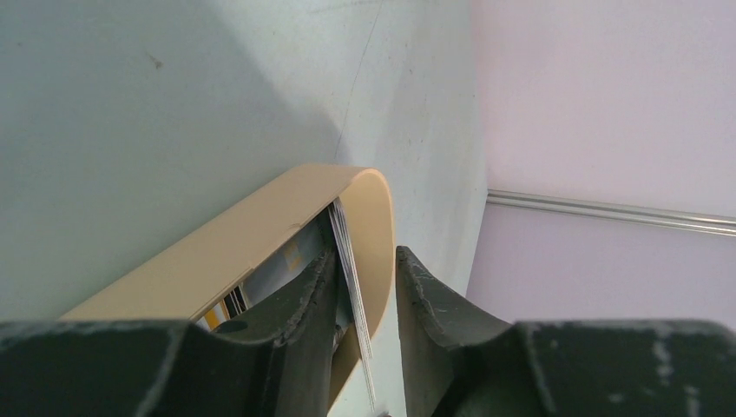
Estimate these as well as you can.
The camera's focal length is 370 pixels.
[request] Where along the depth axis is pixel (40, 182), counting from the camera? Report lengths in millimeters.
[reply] 98 mm
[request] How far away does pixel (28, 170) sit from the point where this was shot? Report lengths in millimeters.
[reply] 95 mm
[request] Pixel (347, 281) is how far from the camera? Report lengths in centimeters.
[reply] 18.0 cm
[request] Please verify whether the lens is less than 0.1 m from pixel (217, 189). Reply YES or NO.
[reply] NO
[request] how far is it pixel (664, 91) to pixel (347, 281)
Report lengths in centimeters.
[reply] 55.6 cm
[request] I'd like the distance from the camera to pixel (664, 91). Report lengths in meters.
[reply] 0.501 m
